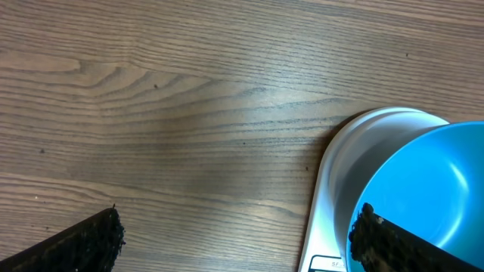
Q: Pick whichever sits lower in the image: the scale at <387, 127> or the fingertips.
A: The fingertips.
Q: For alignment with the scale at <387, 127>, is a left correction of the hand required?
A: No.
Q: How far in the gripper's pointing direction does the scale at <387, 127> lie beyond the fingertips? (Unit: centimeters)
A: 12.2 cm.
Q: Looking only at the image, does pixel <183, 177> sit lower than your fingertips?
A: No.
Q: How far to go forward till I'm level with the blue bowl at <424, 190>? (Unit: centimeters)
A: 11.4 cm.
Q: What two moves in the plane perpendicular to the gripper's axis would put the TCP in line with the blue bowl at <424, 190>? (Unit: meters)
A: Right: 0.172 m and down: 0.074 m.
